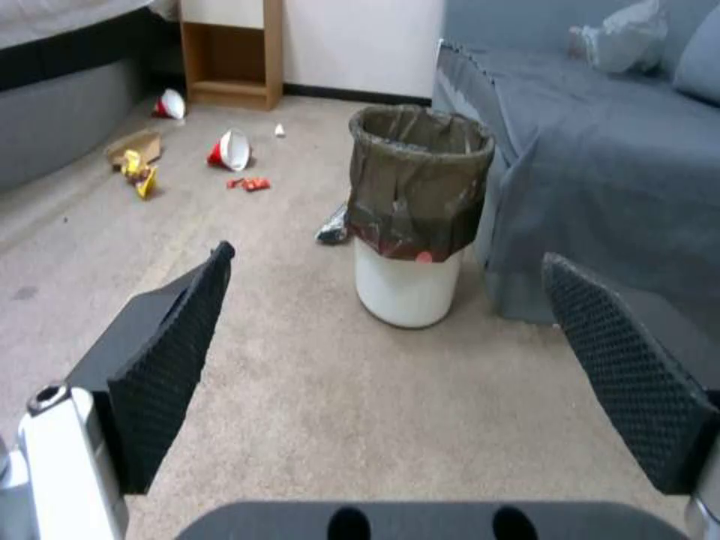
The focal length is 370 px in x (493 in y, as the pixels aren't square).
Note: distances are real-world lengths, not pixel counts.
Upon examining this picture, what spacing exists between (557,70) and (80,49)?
1.419 m

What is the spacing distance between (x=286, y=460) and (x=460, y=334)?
0.354 metres

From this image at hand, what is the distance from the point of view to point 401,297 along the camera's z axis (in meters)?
0.630

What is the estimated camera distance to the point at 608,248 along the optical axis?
1.916 ft

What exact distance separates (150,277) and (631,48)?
4.271ft

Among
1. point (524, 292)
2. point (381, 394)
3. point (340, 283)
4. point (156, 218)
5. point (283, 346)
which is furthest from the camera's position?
point (156, 218)

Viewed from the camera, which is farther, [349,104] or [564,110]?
[349,104]

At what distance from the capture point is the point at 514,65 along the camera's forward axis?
3.364 feet

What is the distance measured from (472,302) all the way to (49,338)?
2.414 ft

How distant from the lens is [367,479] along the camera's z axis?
1.448ft

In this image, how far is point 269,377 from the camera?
55.2 centimetres

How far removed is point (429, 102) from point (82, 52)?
147.2 cm

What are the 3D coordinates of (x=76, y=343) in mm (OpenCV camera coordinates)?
(-453, 86, 574)

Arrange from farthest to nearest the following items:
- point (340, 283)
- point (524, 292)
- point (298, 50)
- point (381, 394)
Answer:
point (298, 50) > point (340, 283) > point (524, 292) > point (381, 394)

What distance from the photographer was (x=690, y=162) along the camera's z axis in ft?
1.772

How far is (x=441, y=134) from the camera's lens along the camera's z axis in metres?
0.718

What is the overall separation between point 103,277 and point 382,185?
56.1 cm

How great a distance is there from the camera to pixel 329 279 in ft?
2.494

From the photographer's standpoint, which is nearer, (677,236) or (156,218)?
(677,236)

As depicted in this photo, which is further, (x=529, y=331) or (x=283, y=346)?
(x=529, y=331)

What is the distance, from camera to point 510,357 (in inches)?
24.68

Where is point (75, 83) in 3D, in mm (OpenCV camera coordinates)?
(-863, -425, 1087)

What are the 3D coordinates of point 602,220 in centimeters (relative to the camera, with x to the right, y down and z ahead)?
(38.0, -6.0, 57.0)
